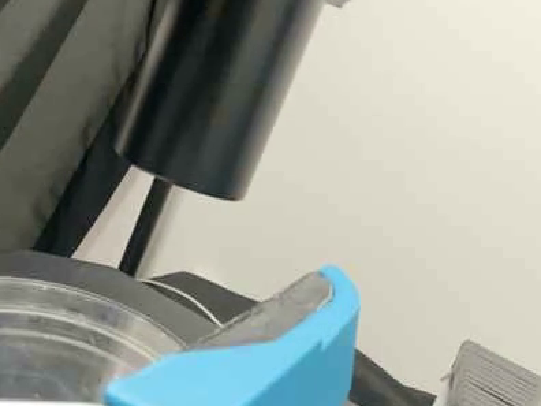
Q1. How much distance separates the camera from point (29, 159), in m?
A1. 0.911 m.

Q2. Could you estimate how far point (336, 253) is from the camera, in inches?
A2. 34.7 in.

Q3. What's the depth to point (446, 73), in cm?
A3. 80.1 cm.

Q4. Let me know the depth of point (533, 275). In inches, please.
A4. 31.6 in.

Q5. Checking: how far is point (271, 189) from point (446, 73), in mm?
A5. 288 mm.

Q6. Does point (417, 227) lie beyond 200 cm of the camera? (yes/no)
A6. No.

